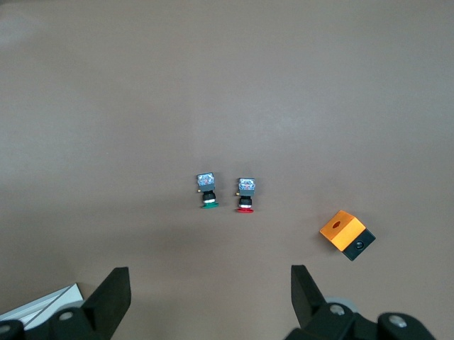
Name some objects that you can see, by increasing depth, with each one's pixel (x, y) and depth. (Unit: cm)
- orange and black block: [345, 231], 56.9 cm
- small device with green base: [206, 181], 60.9 cm
- small device with red base: [246, 185], 61.1 cm

